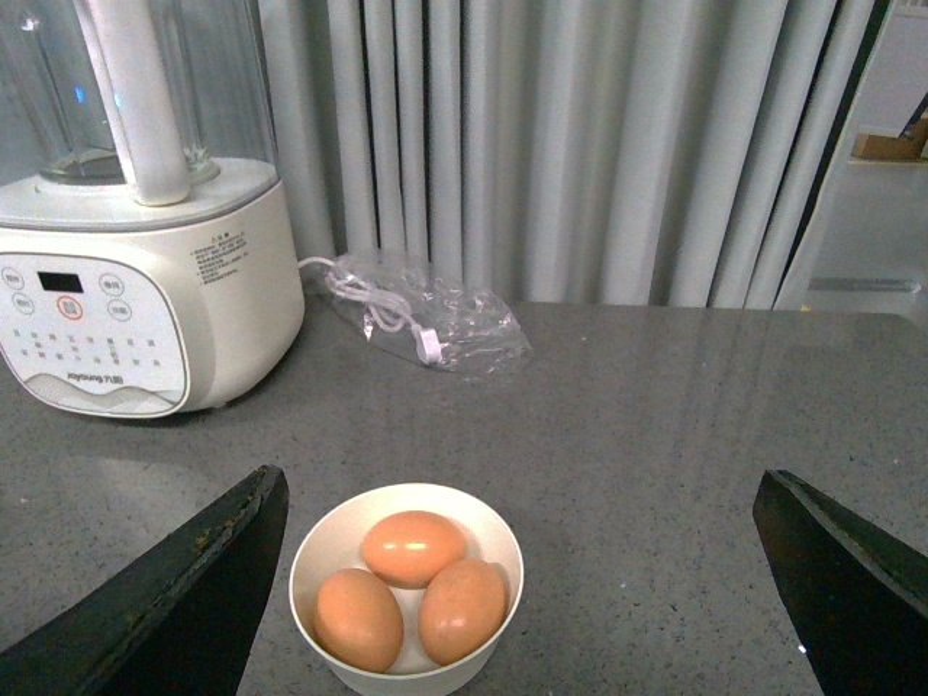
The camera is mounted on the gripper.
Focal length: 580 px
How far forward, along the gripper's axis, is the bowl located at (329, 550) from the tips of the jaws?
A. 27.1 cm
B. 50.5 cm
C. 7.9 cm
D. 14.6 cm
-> D. 14.6 cm
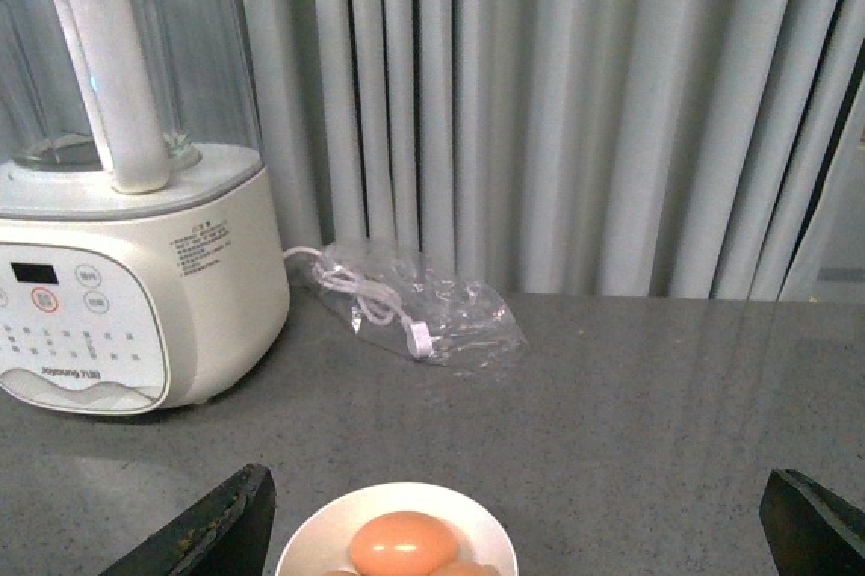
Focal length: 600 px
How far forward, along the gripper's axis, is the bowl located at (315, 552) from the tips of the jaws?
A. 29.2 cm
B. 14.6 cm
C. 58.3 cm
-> B. 14.6 cm
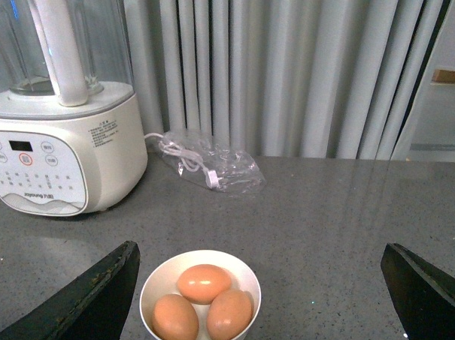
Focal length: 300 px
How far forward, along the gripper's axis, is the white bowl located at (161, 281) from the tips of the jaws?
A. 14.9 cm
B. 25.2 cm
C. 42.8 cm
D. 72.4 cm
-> A. 14.9 cm
